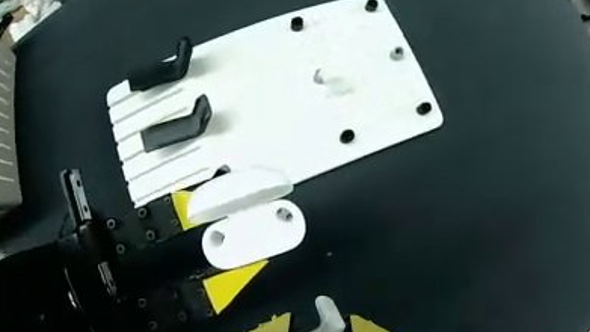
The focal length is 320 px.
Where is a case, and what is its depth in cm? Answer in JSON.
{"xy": [252, 237], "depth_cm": 14.2}
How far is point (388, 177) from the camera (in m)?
0.29
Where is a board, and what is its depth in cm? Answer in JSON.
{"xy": [316, 59], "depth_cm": 27.5}
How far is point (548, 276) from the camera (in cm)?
30.6
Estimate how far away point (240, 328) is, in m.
0.27
